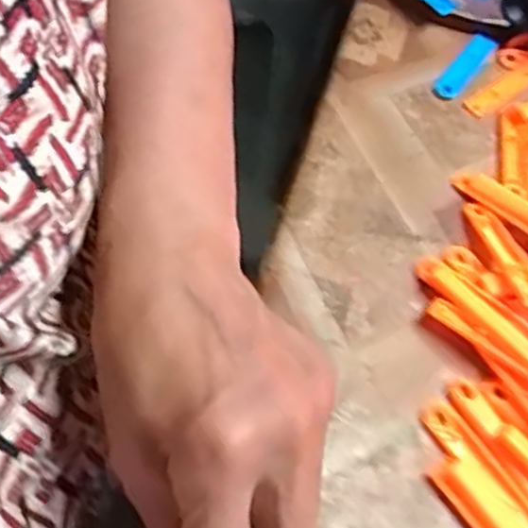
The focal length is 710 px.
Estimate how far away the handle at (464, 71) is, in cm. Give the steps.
Edge pixels: (491, 38), (438, 98)
True size ≈ 5.3 cm
Apparent size = √((491 - 438)² + (98 - 38)²) = 80 px
Distance = focal length × true size / apparent size = 710 × 5.3 / 80 = 47.0 cm
